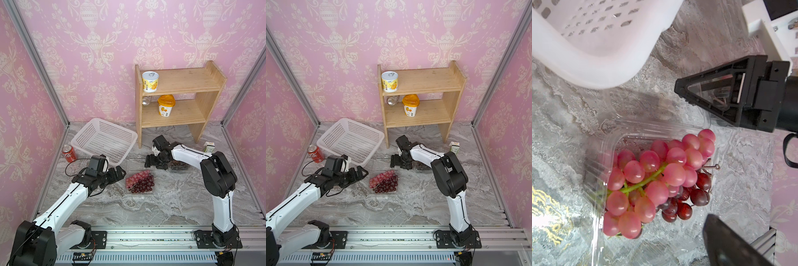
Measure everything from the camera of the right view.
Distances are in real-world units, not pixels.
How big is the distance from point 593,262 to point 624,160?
0.120m

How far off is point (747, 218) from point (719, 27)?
1.444ft

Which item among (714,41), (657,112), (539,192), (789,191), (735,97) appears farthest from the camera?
(789,191)

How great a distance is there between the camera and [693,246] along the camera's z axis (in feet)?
1.235

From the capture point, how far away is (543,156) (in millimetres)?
154

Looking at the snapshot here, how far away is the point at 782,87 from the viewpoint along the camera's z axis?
8.50 inches

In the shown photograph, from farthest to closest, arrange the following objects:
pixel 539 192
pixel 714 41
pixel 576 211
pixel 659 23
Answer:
pixel 714 41, pixel 576 211, pixel 539 192, pixel 659 23

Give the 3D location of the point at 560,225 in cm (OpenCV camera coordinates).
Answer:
(-10.3, 8.7, 17.3)

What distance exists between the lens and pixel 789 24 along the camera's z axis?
25.4 cm

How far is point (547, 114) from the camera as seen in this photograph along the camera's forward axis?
0.153 m

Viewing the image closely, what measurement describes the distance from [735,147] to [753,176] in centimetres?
15.0

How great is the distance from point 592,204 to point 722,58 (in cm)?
35.5

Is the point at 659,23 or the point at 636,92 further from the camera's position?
the point at 636,92

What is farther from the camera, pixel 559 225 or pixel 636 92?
pixel 636 92

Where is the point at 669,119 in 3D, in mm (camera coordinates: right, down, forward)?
(3, -20, 296)

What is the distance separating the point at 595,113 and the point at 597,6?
0.098 m

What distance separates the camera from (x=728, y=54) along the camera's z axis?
0.430m

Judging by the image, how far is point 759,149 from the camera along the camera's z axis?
60.9 cm

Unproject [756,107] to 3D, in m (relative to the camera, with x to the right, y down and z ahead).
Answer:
(0.084, -0.025, 0.215)

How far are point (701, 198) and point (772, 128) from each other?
0.099 meters

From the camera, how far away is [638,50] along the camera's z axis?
0.095 m

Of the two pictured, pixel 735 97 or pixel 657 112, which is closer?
pixel 735 97

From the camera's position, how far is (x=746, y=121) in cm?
23.2
